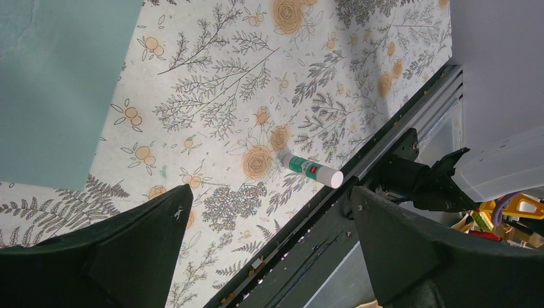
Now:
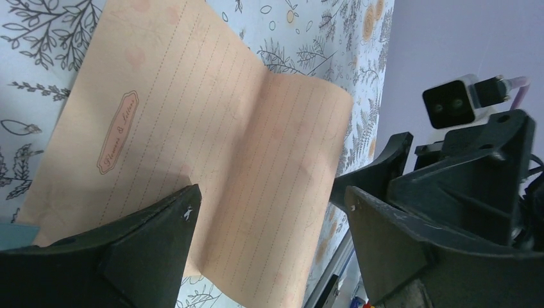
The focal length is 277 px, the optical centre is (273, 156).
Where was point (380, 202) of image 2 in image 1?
on the gripper
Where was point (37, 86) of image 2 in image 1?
out of view
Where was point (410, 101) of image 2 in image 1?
out of view
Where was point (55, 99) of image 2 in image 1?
out of view
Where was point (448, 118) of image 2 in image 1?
out of view
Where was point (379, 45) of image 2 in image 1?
out of view
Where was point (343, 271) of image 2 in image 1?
[425, 132]
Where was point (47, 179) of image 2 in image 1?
out of view
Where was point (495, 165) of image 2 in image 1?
out of view
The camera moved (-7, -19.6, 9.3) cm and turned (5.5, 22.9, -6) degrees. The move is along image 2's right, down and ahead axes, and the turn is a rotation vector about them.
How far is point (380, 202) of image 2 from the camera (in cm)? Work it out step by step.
In image 1: it moves with the camera, so can't triangulate
Depth by eye ~ 11.5 cm
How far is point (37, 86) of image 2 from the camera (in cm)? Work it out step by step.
In image 1: out of view, so can't triangulate
Depth by eye ~ 8.5 cm
